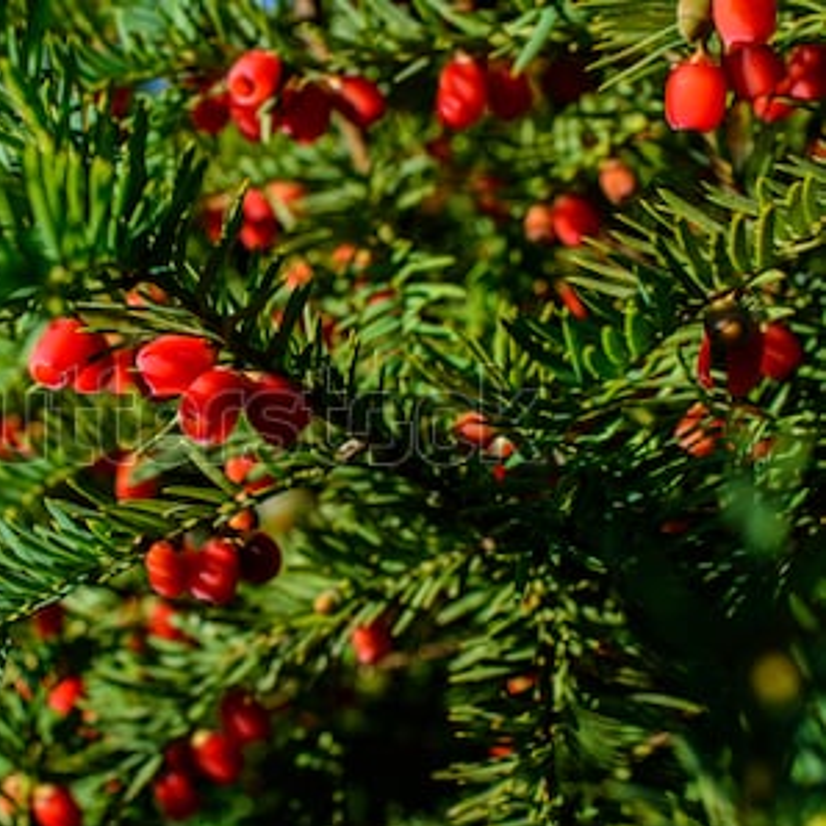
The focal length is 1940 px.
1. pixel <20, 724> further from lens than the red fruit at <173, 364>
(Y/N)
Y
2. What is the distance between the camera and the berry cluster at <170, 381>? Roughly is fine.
28 centimeters
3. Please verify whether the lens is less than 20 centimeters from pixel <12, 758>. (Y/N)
N
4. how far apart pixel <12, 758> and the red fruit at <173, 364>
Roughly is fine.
15 centimeters
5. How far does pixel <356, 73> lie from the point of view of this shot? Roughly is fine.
37 centimeters
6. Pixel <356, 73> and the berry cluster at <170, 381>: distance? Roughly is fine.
11 centimeters
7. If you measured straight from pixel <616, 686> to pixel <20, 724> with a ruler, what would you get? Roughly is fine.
12 centimeters
